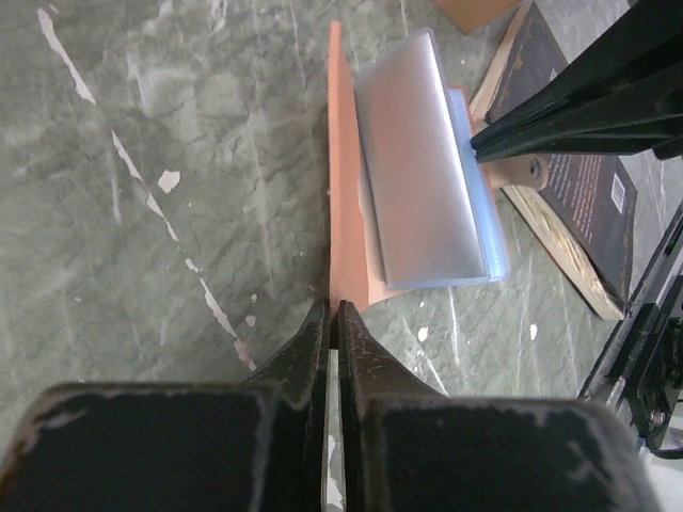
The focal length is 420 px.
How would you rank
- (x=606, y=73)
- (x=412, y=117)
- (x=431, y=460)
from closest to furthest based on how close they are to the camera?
(x=431, y=460) → (x=606, y=73) → (x=412, y=117)

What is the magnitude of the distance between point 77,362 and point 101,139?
0.073 m

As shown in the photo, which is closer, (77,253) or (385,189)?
(77,253)

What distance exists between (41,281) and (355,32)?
177mm

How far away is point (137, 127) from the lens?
0.475ft

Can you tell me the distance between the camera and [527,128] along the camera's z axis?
0.583 ft

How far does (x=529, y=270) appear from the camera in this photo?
0.283 metres

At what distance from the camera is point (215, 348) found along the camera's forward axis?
15.4 centimetres

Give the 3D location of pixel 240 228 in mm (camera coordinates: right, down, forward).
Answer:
(-39, -12, 164)

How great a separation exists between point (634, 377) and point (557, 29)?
11.95 inches

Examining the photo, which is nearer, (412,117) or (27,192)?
(27,192)

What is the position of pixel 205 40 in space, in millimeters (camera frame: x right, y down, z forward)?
(-53, -86, 162)

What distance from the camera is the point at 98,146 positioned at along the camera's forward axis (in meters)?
0.137

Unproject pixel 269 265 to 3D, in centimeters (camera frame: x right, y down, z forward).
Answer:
(-2.9, 0.3, 17.0)

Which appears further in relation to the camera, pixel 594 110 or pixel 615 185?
pixel 615 185

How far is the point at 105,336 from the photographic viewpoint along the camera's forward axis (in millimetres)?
133

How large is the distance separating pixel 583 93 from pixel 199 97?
14.9 cm

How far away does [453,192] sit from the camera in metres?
0.181

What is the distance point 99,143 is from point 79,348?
67mm

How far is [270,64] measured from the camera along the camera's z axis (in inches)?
7.03

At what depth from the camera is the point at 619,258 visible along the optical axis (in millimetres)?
335

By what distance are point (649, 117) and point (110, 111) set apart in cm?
18.7

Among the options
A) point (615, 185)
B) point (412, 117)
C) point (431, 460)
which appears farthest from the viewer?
point (615, 185)
